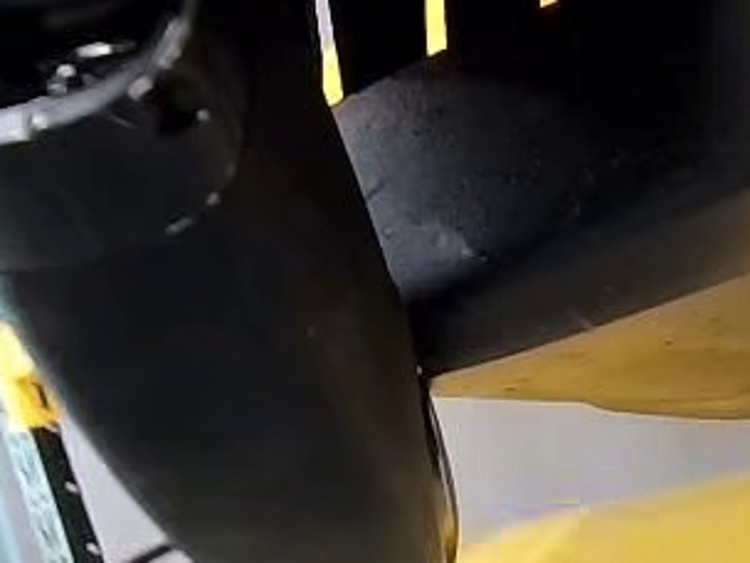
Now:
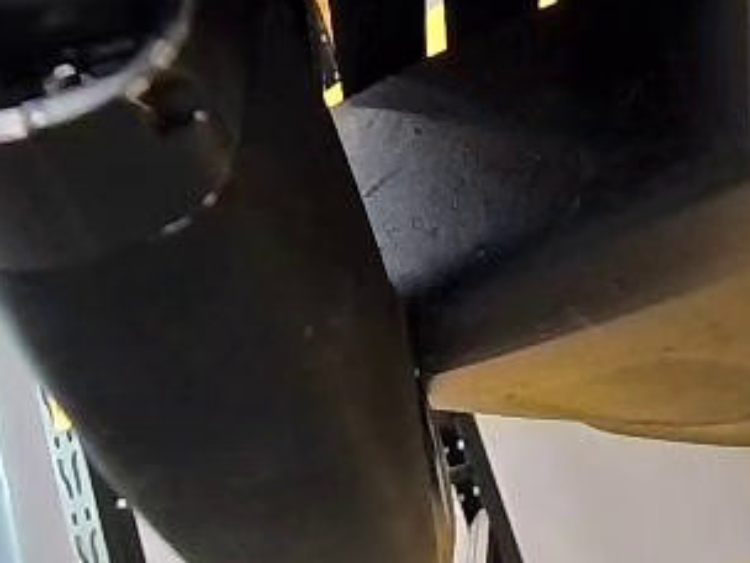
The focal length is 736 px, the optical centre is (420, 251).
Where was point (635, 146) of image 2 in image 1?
on the gripper
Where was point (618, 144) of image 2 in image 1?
on the gripper
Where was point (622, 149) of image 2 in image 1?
on the gripper
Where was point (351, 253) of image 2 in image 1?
on the gripper
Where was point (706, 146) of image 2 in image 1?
on the gripper
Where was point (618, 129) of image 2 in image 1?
on the gripper
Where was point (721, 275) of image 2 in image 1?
on the gripper
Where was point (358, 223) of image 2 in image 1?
on the gripper
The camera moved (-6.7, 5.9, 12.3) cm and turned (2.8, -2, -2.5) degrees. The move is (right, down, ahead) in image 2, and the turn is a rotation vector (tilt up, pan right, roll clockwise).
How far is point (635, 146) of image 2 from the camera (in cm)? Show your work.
In image 1: it moves with the camera, so can't triangulate
Estimated depth ~ 8.5 cm
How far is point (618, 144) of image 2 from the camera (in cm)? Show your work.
In image 1: it moves with the camera, so can't triangulate
Estimated depth ~ 8.7 cm
